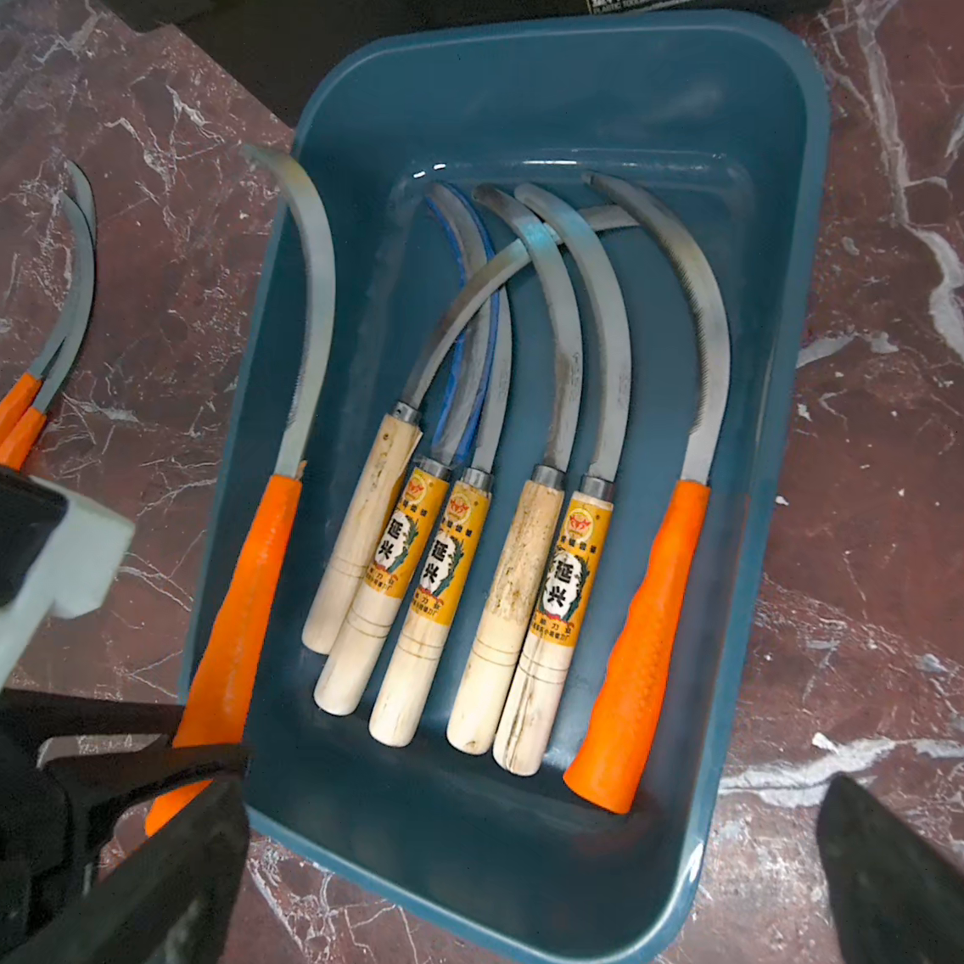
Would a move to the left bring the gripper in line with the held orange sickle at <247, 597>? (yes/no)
Yes
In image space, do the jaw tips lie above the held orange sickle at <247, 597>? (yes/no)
No
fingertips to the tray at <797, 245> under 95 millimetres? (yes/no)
No
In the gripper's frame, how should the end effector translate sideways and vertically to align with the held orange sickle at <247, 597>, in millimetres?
Left 116 millimetres / down 55 millimetres
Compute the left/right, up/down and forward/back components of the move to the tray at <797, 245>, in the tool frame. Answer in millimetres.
Right 96 millimetres / up 66 millimetres / forward 161 millimetres
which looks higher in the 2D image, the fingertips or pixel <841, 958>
The fingertips
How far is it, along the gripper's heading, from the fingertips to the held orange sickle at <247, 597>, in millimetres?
Approximately 125 millimetres
